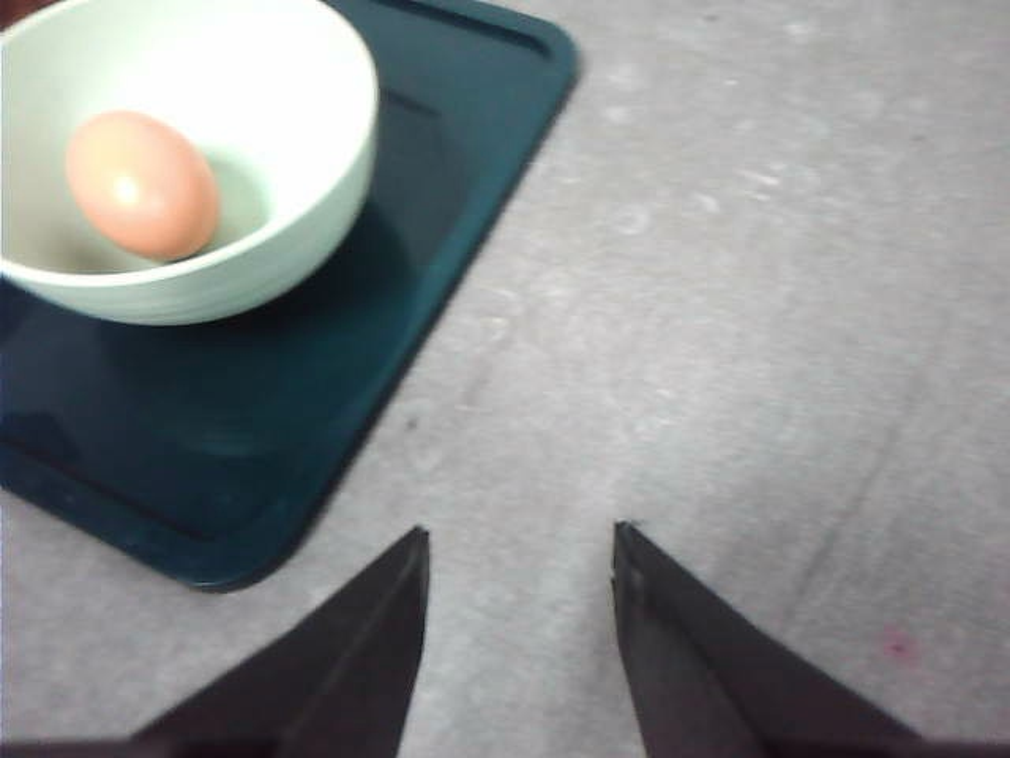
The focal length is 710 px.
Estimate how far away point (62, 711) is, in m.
0.195
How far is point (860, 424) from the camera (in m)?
0.236
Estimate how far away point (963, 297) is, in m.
0.260
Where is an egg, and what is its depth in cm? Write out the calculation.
Pixel: (142, 185)
Edge pixels: (98, 230), (187, 141)
Size in pixels = √((187 − 98)² + (230 − 141)²) = 126 px
Real size ≈ 4.0 cm
Distance from the camera = focal length × real size / size in pixels = 710 × 4.0 / 126 = 22.5 cm
